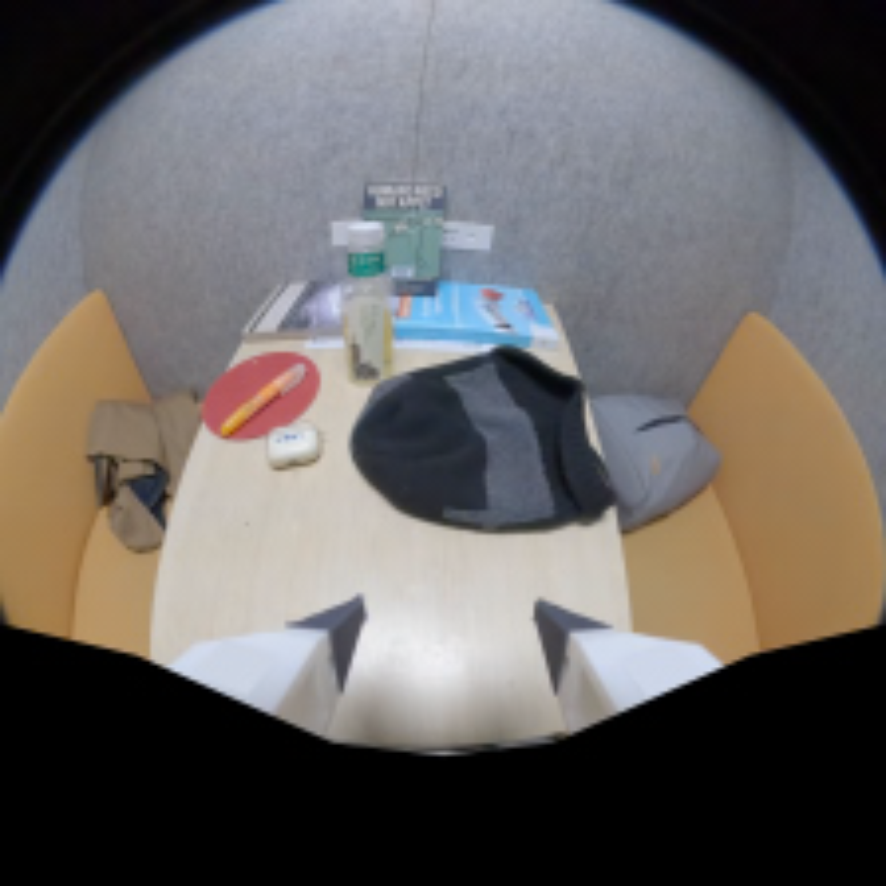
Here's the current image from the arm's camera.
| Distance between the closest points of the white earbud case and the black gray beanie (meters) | 0.038 metres |
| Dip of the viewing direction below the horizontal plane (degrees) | 48° |
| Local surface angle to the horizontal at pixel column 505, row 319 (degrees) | 2° |
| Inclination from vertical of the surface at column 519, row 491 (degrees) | 82° |
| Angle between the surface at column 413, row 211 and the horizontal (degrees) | 75° |
